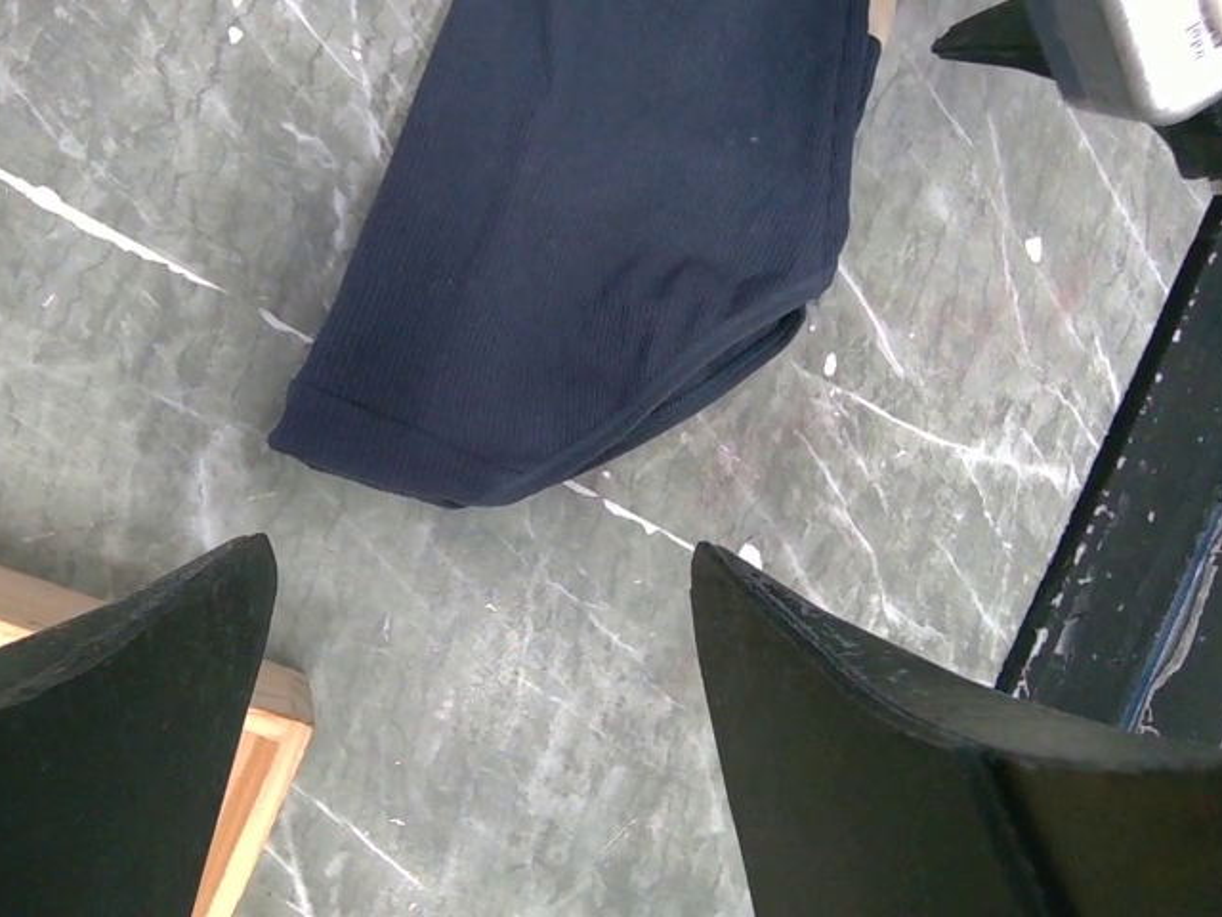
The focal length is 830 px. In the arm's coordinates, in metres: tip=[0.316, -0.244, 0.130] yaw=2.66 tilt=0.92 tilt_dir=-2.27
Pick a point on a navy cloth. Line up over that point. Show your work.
Navy cloth: pixel (602, 239)
Spot straight below the gripper: (398, 517)
Error right in the image ≈ 0.065 m
Error up in the image ≈ 0.092 m
Image right, in the arm's axes = (cos(yaw), sin(yaw)) = (cos(2.66), sin(2.66)) = (-0.886, 0.463)
Image up, in the arm's axes = (-sin(yaw), cos(yaw)) = (-0.463, -0.886)
Move = error right × image right + error up × image up = 0.065 × (-0.886, 0.463) + 0.092 × (-0.463, -0.886) = (-0.100, -0.051) m
New position = tip + move = (0.316, -0.244) + (-0.100, -0.051) = (0.216, -0.295) m
Length of the move = √((-0.100)² + (-0.051)²) = 0.112 m
Lined up already (within 0.02 m)? 0.112 ≥ 0.02, so no
